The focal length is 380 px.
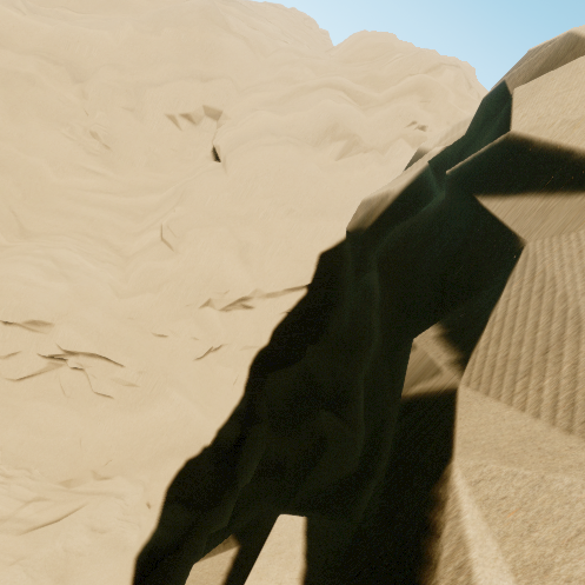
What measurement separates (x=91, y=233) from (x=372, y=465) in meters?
11.4

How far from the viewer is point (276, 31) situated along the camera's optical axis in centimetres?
1516

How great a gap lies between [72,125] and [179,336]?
8037 millimetres

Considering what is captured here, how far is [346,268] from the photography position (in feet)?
31.5

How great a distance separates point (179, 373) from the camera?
10.6 meters

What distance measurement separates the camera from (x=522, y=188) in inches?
80.2

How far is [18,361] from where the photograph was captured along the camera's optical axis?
35.1 ft

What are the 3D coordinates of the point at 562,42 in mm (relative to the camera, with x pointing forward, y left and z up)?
(2379, -1863, 1724)

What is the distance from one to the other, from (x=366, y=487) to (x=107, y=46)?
51.5 feet

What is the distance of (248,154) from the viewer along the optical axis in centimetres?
1068

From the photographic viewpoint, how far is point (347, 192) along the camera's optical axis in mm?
10572

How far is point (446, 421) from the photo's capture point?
62.1 inches

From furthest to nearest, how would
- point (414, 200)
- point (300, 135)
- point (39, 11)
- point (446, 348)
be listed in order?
point (39, 11) > point (300, 135) > point (414, 200) > point (446, 348)

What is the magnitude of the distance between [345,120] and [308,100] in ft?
5.38

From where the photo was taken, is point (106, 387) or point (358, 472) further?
point (106, 387)

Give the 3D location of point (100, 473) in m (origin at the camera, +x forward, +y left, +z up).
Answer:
(10.74, 5.07, -4.77)

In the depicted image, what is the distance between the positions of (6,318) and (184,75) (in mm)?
9011

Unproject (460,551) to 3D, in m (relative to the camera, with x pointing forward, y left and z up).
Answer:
(1.12, -0.49, -0.74)

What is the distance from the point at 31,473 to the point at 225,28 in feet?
49.0

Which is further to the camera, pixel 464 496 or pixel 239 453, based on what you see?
pixel 239 453

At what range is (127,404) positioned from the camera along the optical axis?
1095cm

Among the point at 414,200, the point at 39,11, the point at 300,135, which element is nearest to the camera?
the point at 414,200

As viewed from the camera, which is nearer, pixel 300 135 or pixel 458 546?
pixel 458 546
